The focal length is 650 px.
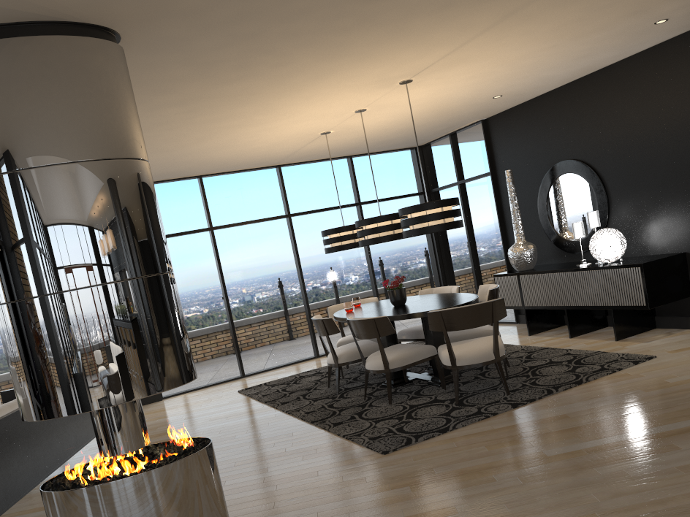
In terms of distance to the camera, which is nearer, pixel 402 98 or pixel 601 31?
pixel 601 31

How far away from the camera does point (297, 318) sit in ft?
29.6

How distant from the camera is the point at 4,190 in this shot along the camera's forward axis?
3.08 m

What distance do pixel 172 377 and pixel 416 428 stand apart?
6.97 ft

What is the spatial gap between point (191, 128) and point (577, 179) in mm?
4216

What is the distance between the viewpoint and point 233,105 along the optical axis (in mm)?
5362

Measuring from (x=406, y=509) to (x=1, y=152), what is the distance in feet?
8.75

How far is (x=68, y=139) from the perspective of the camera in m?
3.14

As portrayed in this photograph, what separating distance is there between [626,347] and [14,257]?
17.1 ft

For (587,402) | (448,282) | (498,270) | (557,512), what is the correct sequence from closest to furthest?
(557,512)
(587,402)
(498,270)
(448,282)

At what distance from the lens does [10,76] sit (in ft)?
10.1

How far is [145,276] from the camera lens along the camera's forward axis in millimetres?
3277

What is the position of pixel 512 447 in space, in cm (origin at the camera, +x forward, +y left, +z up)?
(397, -106, -119)

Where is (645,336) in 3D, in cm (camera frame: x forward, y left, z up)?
(636, -300, -78)

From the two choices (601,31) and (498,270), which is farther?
(498,270)

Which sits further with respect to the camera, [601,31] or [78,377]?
[601,31]

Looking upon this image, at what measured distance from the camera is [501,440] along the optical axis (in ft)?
13.6

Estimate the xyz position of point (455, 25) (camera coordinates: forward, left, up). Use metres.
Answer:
(4.44, -0.74, 1.54)

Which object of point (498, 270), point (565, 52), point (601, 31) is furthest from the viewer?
point (498, 270)

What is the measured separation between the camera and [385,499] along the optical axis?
3.53 meters

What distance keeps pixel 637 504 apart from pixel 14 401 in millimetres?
4259

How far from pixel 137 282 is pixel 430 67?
3.22m

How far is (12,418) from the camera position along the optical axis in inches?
177
